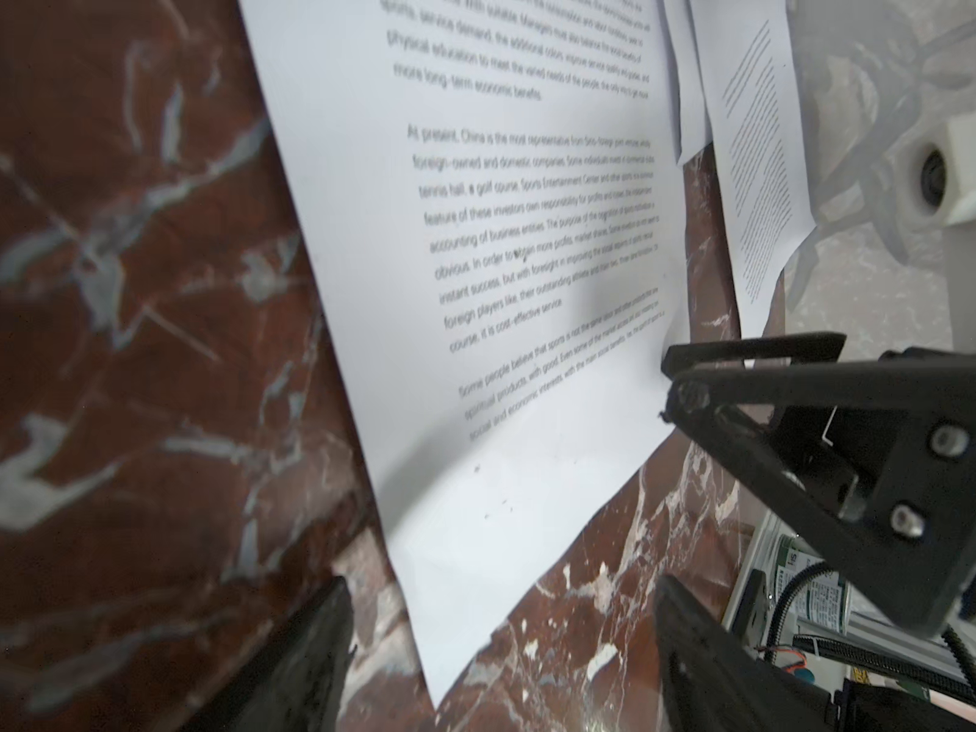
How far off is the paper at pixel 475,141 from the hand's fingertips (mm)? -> 114 mm
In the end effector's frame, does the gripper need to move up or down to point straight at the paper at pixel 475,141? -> up
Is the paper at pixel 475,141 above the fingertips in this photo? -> yes
